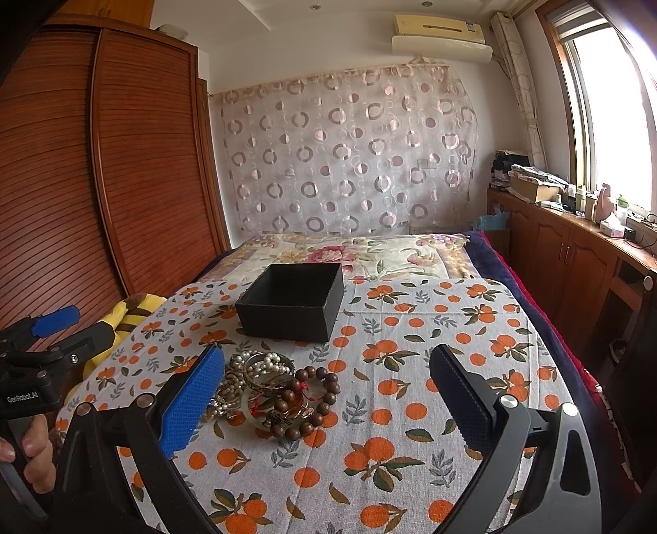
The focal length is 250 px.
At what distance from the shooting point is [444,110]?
5.218ft

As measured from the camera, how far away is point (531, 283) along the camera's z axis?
49.79 inches

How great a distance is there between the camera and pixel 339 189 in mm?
2078

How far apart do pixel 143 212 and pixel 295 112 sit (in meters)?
1.58

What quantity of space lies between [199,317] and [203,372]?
0.37 m

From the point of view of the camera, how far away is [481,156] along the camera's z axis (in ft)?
5.56

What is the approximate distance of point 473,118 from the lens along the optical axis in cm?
156.0

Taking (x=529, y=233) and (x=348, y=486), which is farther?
(x=529, y=233)

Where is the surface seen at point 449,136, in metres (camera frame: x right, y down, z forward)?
(1.007, -1.159, 1.685)

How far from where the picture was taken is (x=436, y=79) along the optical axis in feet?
4.85

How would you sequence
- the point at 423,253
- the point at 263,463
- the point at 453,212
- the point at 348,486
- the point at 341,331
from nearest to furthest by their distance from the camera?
the point at 348,486 → the point at 263,463 → the point at 341,331 → the point at 423,253 → the point at 453,212

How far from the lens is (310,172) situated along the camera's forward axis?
6.732ft

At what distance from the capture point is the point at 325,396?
232 millimetres

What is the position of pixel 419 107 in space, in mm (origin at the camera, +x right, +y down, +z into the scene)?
(754, -1385, 1632)

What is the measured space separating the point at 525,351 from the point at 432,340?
0.432 ft

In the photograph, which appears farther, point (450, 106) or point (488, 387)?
point (450, 106)

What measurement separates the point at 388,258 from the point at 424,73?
170.6 cm
